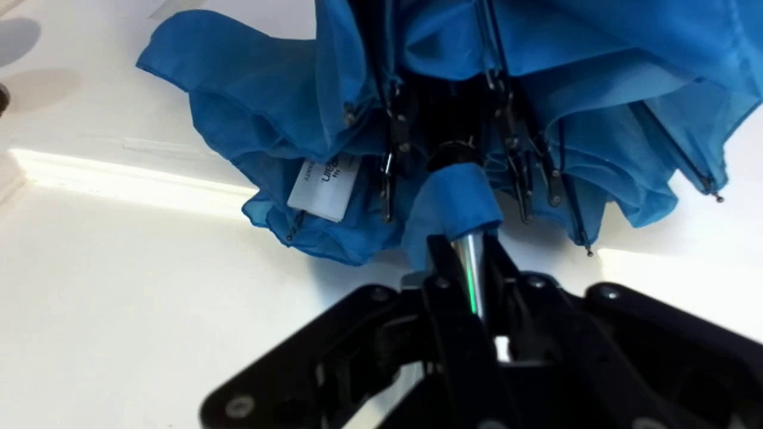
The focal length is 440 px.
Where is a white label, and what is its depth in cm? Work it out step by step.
Location: (322, 191)
Endpoints: (299, 174), (351, 191)
Apparent span = sqrt((351 - 299)^2 + (191 - 174)^2) = 55 px
Real span ≈ 2.4 cm
Depth = focal length * real span / apparent span = 440 * 2.4 / 55 = 19.2 cm
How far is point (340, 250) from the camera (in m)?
0.215
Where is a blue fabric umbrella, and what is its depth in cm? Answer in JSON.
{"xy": [300, 114], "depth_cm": 16.5}
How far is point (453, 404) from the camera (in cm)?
7.3
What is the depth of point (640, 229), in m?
0.275
